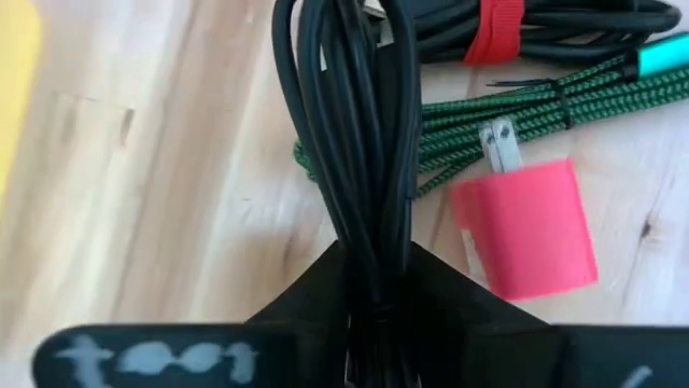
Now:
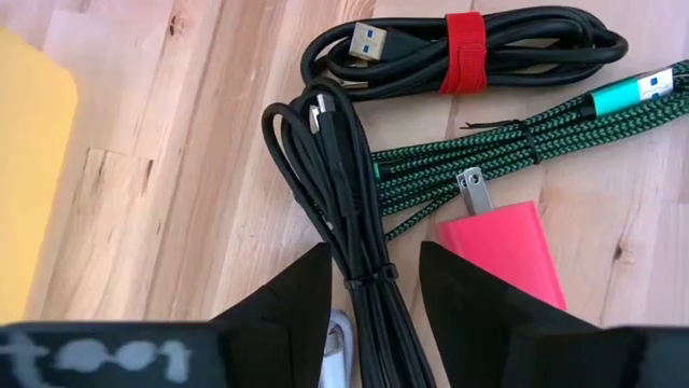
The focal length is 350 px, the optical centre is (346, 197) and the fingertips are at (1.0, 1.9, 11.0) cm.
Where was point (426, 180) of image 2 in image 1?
[446, 142]
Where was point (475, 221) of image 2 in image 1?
[503, 180]
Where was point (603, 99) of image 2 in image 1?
[649, 57]
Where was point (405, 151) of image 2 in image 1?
[424, 109]
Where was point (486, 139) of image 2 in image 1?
[515, 99]
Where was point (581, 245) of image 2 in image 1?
[608, 219]
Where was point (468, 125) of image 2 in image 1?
[496, 82]
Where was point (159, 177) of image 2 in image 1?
[140, 129]
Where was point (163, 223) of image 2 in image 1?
[143, 181]
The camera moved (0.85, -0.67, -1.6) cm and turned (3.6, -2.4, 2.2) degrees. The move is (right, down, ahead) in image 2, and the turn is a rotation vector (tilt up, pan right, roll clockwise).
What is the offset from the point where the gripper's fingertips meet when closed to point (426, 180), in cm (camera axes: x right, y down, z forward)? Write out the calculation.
Same point in image 1: (446, 142)
Lens distortion: small
With the camera's turn undone = (446, 142) rotated by (-3.6, 2.4, -2.2) degrees = (459, 160)
Parallax in x = 459 - 426 = 33 px
Pixels from centre = 459 - 346 = 113 px
Depth = (focal length * move right - pixels from centre * move ahead) / parallax = (350 * 0.85 - 113 * (-1.6)) / 33 = (297.5 - (-180.8)) / 33 = 478.3 / 33 = 14.5 cm
Right of the camera = (x - centre x) * depth / focal length = (426 - 346) * 14.5 / 350 = 3.3 cm
Down from the camera = (y - centre y) * depth / focal length = (180 - 197) * 14.5 / 350 = -0.7 cm
From the fingertips = (right, down, depth) - fingertips = (3.3, -0.7, 14.5) - (1.0, 1.9, 11.0) = (2.3, -2.6, 3.5) cm
Would closing now pinch that exact spot? no
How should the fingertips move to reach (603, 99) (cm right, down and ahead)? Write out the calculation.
Same point in image 1: (649, 57)
Lens distortion: small
With the camera's turn undone = (649, 57) rotated by (-3.6, 2.4, -2.2) degrees = (662, 65)
Parallax in x = 662 - 603 = 59 px
Pixels from centre = 662 - 346 = 316 px
Depth = (focal length * move right - pixels from centre * move ahead) / parallax = (350 * 0.85 - 316 * (-1.6)) / 59 = (297.5 - (-505.6)) / 59 = 803.1 / 59 = 13.6 cm
Right of the camera = (x - centre x) * depth / focal length = (603 - 346) * 13.6 / 350 = 10.0 cm
Down from the camera = (y - centre y) * depth / focal length = (99 - 197) * 13.6 / 350 = -3.8 cm
From the fingertips = (right, down, depth) - fingertips = (10.0, -3.8, 13.6) - (1.0, 1.9, 11.0) = (9.0, -5.7, 2.6) cm
Would closing now pinch that exact spot? no
